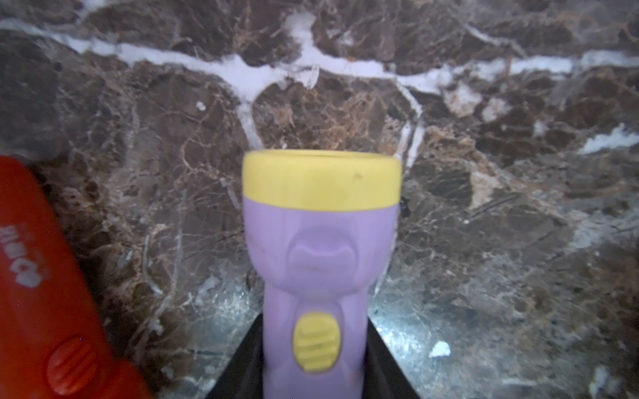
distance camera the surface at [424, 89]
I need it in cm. 8.6 cm
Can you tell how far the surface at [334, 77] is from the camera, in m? 0.085 m
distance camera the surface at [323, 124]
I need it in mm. 88 mm
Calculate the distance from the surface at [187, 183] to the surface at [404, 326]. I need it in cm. 11.4 cm
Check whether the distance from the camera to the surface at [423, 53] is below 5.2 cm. no
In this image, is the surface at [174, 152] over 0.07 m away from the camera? yes
